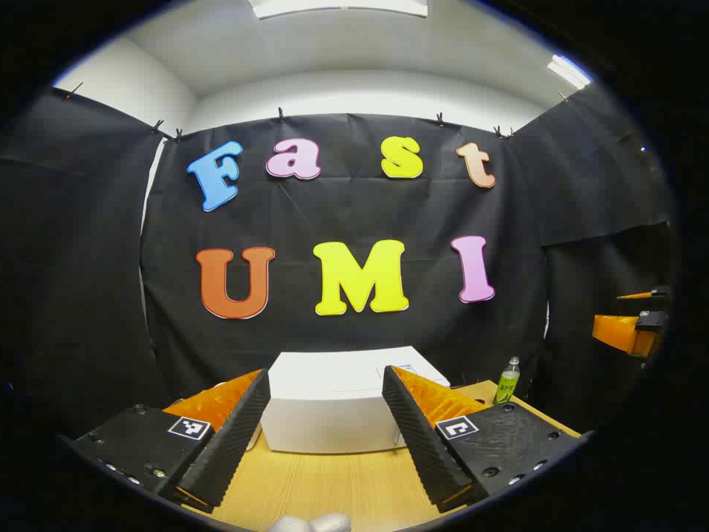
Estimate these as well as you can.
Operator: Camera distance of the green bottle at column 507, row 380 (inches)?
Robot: 18.9
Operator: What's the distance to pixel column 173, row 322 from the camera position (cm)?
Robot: 65.6
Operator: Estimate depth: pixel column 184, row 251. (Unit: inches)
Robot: 28.1
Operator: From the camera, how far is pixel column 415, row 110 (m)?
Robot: 0.930
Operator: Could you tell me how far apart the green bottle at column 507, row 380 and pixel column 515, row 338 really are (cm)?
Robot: 37.0
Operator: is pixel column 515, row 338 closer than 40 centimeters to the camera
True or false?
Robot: false
